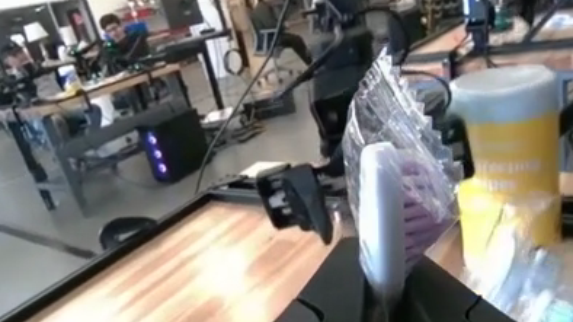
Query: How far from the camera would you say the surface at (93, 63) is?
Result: around 409 centimetres
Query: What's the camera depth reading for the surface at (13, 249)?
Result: around 334 centimetres
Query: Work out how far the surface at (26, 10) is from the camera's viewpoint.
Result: around 422 centimetres
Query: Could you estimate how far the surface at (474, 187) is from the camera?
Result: around 47 centimetres
